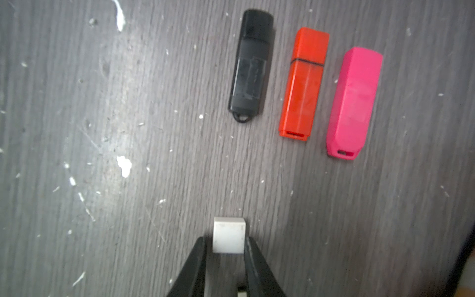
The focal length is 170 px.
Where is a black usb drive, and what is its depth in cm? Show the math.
Location: (253, 57)
Edge pixels: (235, 64), (266, 69)
Size in pixels = sqrt((266 - 235)**2 + (69 - 64)**2) = 31 px
Real size ~ 1.6 cm
Distance from the camera = focal length * real size / size in pixels = 170 * 1.6 / 31 = 8.8 cm
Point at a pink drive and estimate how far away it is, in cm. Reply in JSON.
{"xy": [355, 95], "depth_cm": 9.2}
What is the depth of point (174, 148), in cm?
9.3
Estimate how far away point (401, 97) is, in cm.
10.3
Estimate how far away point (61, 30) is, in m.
0.087
